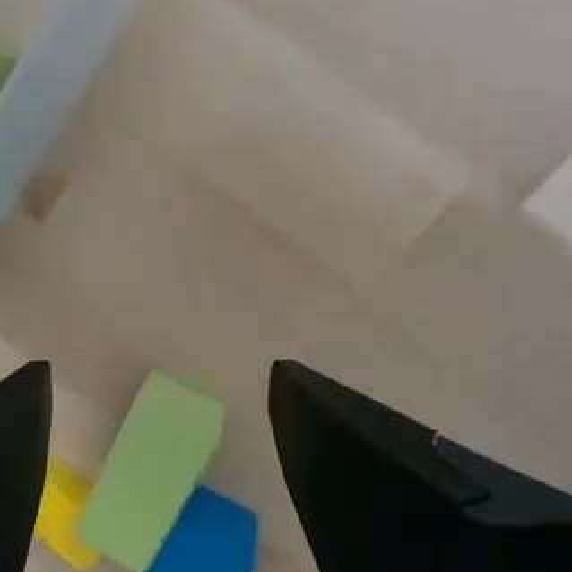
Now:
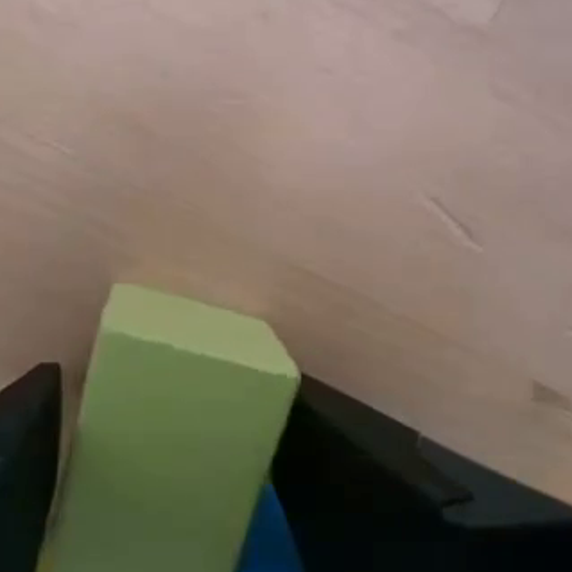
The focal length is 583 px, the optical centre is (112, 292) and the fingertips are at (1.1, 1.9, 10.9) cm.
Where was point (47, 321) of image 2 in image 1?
[116, 383]
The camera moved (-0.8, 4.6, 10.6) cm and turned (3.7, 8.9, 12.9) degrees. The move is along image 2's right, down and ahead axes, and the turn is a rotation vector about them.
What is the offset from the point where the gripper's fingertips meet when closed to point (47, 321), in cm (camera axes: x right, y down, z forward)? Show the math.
In image 1: (116, 383)
Lens distortion: small
Without the rotation = (116, 383) rotated by (-3.7, -8.9, -12.9) degrees = (50, 430)
Disparity in y = 430 - 321 = 109 px
Pixels from centre = 430 - 292 = 138 px
Depth = (focal length * move down - pixels from centre * move ahead) / disparity = (583 * 4.6 - 138 * 10.6) / 109 = (2681.8 - 1462.8) / 109 = 1219 / 109 = 11.2 cm
Right of the camera = (x - centre x) * depth / focal length = (47 - 112) * 11.2 / 583 = -1.2 cm
Down from the camera = (y - centre y) * depth / focal length = (321 - 292) * 11.2 / 583 = 0.6 cm
From the fingertips = (right, down, depth) - fingertips = (-1.2, 0.6, 11.2) - (1.1, 1.9, 10.9) = (-2.3, -1.3, 0.3) cm
Would the fingertips close on that exact spot? maybe
